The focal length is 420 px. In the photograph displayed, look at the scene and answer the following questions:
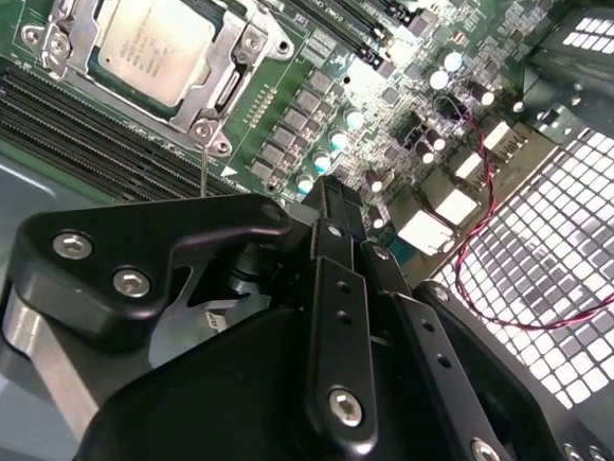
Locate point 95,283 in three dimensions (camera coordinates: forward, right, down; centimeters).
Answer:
(6.9, -3.5, 0.9)

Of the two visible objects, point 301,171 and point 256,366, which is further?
point 301,171

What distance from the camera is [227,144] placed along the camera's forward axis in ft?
0.673

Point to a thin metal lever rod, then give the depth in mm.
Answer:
[203,169], 210 mm

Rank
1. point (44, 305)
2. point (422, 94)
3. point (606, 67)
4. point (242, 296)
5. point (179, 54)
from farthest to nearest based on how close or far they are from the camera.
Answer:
point (422, 94) > point (179, 54) > point (606, 67) > point (242, 296) > point (44, 305)

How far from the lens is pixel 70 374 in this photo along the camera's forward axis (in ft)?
0.218

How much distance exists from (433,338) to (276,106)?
0.463ft

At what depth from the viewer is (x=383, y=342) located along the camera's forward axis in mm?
94

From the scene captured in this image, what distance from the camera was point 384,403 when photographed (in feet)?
0.256

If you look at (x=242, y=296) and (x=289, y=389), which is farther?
(x=242, y=296)

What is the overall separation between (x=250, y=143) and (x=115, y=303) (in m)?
0.150

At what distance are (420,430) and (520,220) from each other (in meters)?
0.130

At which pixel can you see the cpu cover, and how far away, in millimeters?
(240, 78), 187 millimeters

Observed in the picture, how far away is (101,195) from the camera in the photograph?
0.715ft

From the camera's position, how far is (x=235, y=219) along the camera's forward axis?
10.3 centimetres

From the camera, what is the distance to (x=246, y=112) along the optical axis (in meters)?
0.199

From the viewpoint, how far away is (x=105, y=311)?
0.066 meters

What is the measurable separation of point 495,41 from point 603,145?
66mm

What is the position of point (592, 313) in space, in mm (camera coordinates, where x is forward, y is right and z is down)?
(124, 84, 24)
